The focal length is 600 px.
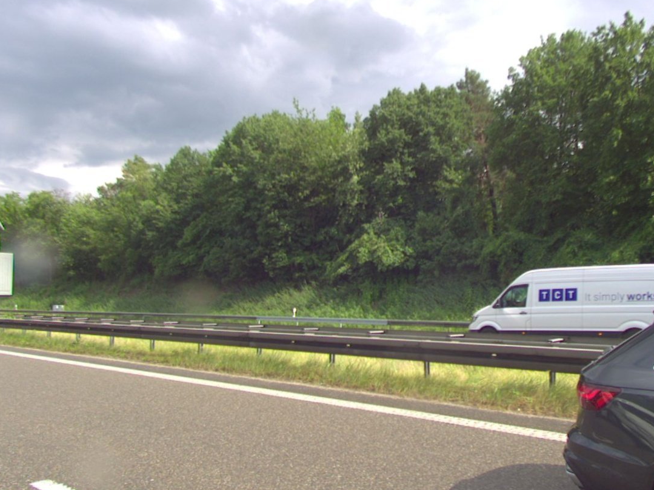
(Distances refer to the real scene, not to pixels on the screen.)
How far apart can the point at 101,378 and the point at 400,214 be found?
37.3m

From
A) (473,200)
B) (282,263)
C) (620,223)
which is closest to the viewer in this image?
(620,223)

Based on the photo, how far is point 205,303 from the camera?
57916 millimetres

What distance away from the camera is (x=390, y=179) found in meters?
46.5

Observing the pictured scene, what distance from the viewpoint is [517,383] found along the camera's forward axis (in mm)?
8453

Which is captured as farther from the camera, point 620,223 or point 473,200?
point 473,200

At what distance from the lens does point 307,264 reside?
5044cm

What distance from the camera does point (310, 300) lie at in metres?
47.0

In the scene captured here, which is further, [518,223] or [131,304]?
[131,304]

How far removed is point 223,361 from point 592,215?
32.6 m

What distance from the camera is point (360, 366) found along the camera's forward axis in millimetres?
10894

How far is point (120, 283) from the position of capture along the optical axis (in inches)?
2871

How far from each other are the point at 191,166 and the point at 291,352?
6215cm

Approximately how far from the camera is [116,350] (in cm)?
1590

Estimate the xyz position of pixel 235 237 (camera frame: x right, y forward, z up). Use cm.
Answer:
(-842, 5678, 67)

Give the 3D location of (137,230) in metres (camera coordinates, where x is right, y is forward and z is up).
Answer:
(-22.57, 73.83, 1.65)

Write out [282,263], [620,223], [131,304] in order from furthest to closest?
[131,304], [282,263], [620,223]

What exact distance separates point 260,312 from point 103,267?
3446 cm

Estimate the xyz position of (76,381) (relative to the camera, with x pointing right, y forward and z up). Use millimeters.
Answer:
(-4419, 10810, -2356)

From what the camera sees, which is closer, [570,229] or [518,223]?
[570,229]

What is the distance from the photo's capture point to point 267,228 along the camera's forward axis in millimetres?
51893

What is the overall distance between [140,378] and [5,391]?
213cm

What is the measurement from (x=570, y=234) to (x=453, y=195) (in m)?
8.26
